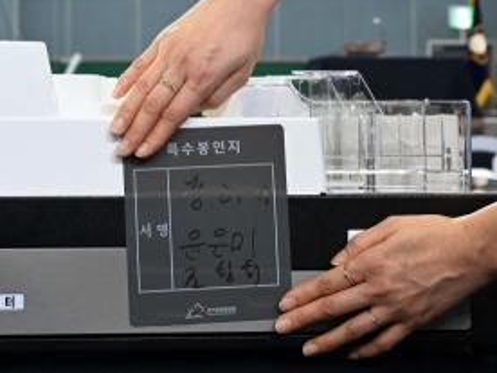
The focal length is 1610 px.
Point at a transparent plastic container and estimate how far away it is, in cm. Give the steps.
Location: (386, 137)
Endpoints: (290, 85), (469, 168)
Span in pixels = √((469 - 290)² + (168 - 85)²) = 197 px
Physical span ≈ 13.7 cm
Distance = focal length · physical span / span in pixels = 1610 · 13.7 / 197 = 112.0 cm
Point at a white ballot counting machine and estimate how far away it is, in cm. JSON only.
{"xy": [105, 226], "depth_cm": 103.1}
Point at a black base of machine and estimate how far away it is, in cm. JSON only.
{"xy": [107, 229], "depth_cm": 103.1}
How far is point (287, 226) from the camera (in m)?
1.05
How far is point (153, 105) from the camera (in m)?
1.03
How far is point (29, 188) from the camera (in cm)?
102.7
